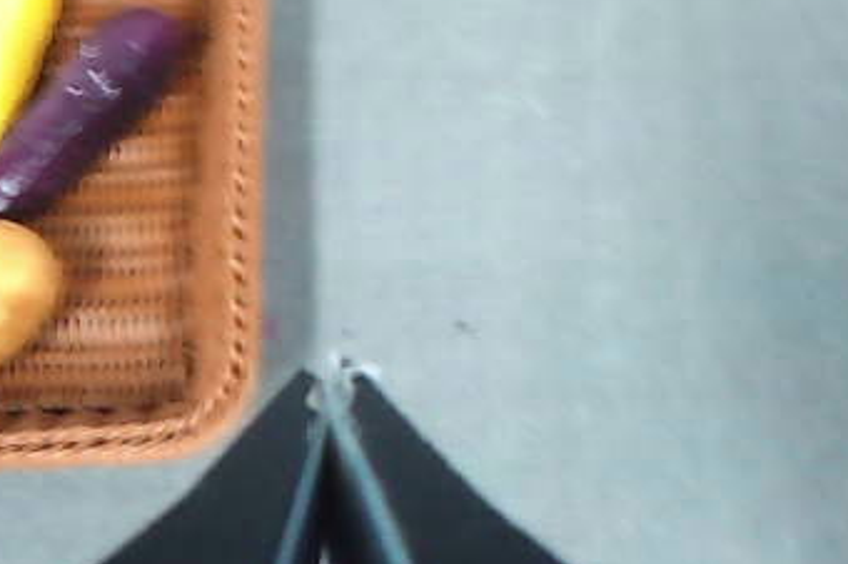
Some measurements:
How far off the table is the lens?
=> The camera is at 48.4 cm.
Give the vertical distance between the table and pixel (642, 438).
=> Its height is 0.0 cm.
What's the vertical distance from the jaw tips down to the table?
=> The drop is 35.3 cm.
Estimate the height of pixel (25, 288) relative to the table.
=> It's 5.9 cm up.
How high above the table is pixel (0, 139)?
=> Its height is 4.1 cm.
